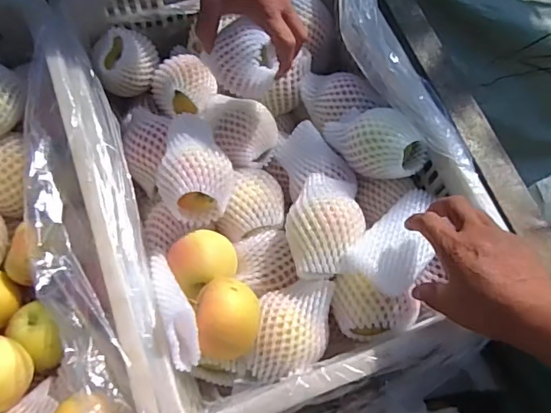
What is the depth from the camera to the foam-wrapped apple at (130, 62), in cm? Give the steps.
Edge pixels: (124, 27), (124, 97)
True size parallel to the image plane: about 8.8 cm
Size in pixels = 97 - 27 = 70 px
Focal length: about 510 px
Depth = focal length * true size / size in pixels = 510 * 8.8 / 70 = 64.1 cm
